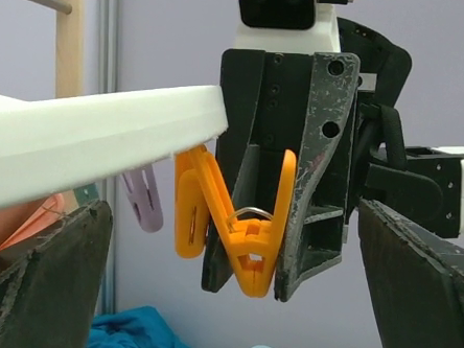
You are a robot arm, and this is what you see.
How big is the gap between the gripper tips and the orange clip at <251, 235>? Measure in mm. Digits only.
16
